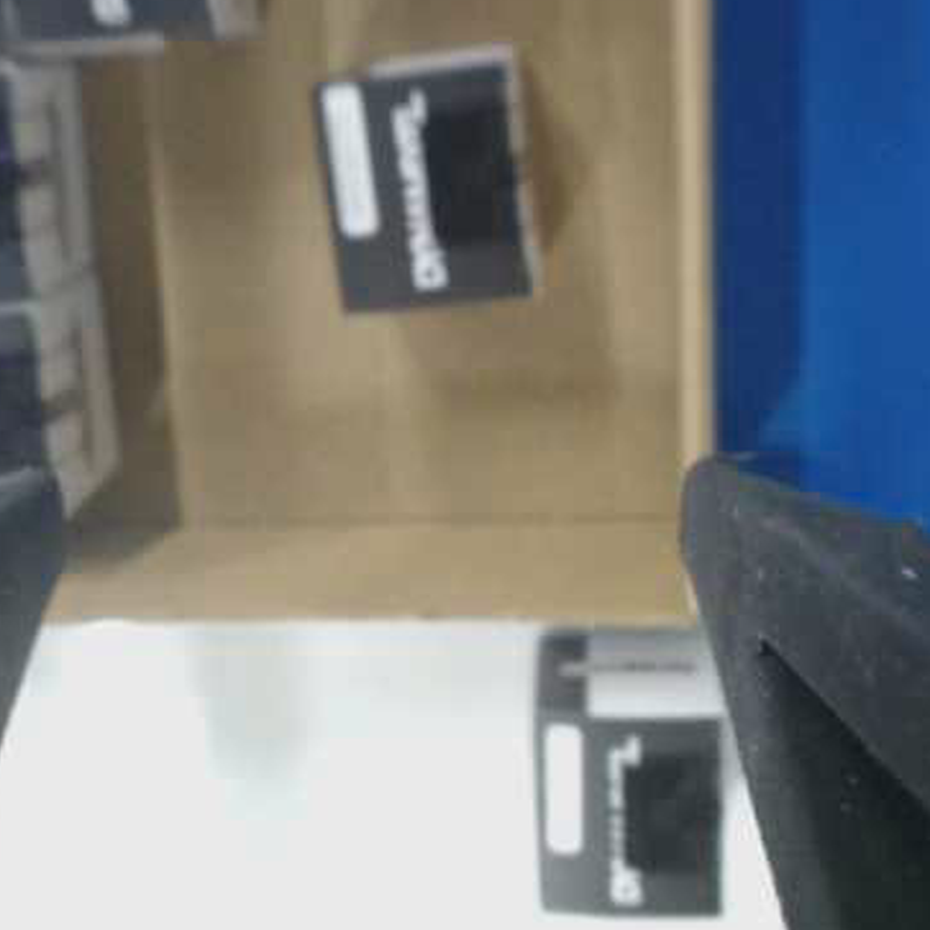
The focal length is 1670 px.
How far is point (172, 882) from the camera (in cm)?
52.0
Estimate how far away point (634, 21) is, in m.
0.430
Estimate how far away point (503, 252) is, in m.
0.397
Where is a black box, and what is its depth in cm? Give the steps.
Location: (421, 131)
Endpoints: (414, 59), (441, 304)
Size in pixels = √((441 - 414)² + (304 - 59)²) = 246 px
True size ≈ 5.8 cm
Distance = focal length · true size / size in pixels = 1670 · 5.8 / 246 = 39.4 cm
